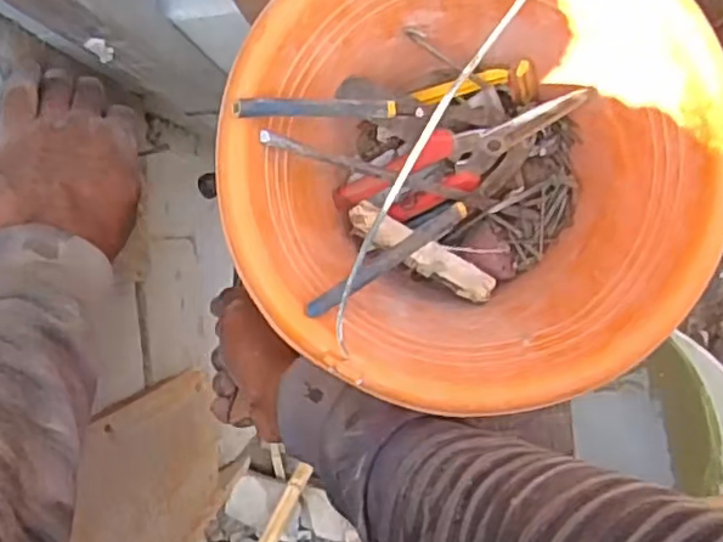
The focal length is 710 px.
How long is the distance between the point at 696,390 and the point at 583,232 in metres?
2.382

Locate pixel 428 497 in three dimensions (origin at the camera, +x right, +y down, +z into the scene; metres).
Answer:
(0.035, 0.120, 0.378)

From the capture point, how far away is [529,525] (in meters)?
0.335

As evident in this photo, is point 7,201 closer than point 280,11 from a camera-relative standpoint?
No

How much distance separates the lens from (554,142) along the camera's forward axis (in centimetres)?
49.4

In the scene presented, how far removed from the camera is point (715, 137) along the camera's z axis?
34.8cm

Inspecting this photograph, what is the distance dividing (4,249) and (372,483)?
245mm

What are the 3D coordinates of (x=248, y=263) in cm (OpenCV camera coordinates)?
(-5.9, -0.4, 37.1)

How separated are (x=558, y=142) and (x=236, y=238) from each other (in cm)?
24.6

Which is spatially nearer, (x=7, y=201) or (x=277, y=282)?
(x=277, y=282)

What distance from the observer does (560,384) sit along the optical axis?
1.183 feet

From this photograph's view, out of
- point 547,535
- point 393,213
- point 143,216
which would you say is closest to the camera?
point 547,535

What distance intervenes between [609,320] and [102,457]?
1.359 feet

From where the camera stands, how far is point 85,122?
45.8 cm

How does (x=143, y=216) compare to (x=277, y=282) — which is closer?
(x=277, y=282)

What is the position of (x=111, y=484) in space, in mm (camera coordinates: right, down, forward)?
(-208, 177, 585)

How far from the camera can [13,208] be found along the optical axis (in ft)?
1.385

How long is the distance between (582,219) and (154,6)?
1.070ft

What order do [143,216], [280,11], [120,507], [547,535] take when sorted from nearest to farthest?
1. [547,535]
2. [280,11]
3. [120,507]
4. [143,216]

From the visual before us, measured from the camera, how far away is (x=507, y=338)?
41.6 cm

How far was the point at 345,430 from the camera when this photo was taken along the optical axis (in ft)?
1.405

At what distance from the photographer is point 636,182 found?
420 mm

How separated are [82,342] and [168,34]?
244 mm
